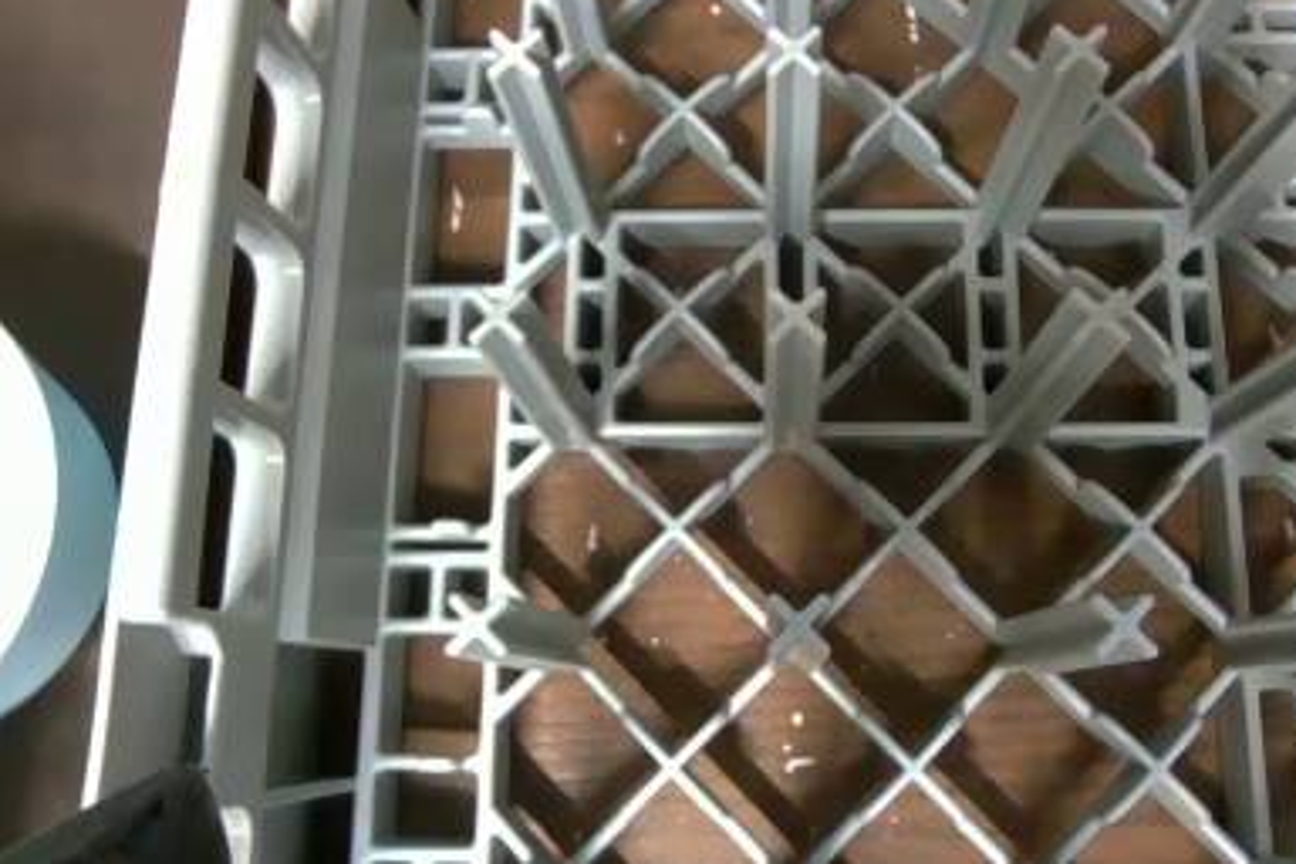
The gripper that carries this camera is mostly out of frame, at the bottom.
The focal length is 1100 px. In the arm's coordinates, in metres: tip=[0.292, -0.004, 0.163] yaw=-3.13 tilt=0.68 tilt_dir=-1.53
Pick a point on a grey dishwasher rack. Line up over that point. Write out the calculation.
Grey dishwasher rack: pixel (1027, 362)
Where the gripper would land: (765, 786)
Offset right in the picture ≈ 0.054 m
Offset up in the picture ≈ 0.084 m
Picture right, in the arm's axes = (cos(yaw), sin(yaw)) = (cos(-3.13), sin(-3.13)) = (-1.000, -0.012)
Picture up, in the arm's axes = (-sin(yaw), cos(yaw)) = (0.012, -1.000)
Move = offset right × picture right + offset up × picture up = 0.054 × (-1.000, -0.012) + 0.084 × (0.012, -1.000) = (-0.053, -0.085) m
New position = tip + move = (0.292, -0.004) + (-0.053, -0.085) = (0.239, -0.089) m
Length of the move = √((-0.053)² + (-0.085)²) = 0.100 m
Lined up before the move (within 0.02 m)? 0.100 ≥ 0.02, so no
